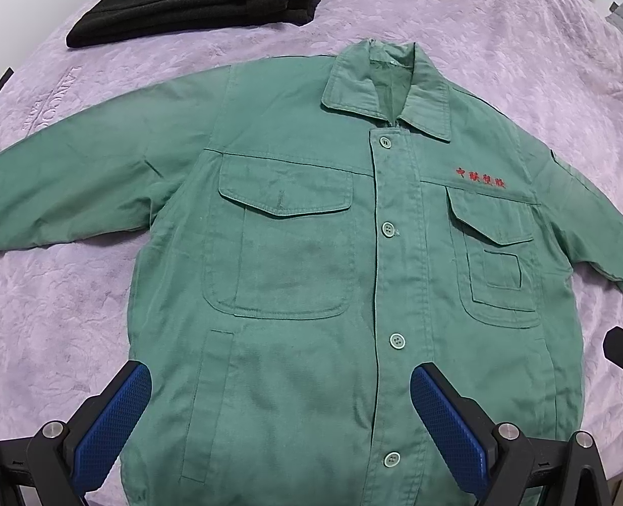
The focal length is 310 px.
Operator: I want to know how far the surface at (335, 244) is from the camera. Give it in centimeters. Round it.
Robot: 29 centimeters
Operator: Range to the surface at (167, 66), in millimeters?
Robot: 337 millimeters
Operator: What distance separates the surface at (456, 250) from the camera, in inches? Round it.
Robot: 12 inches
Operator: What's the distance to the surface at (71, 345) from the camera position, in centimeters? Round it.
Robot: 23 centimeters
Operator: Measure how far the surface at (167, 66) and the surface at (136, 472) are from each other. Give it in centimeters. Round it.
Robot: 48 centimeters
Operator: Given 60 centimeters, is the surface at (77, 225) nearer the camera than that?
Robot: yep
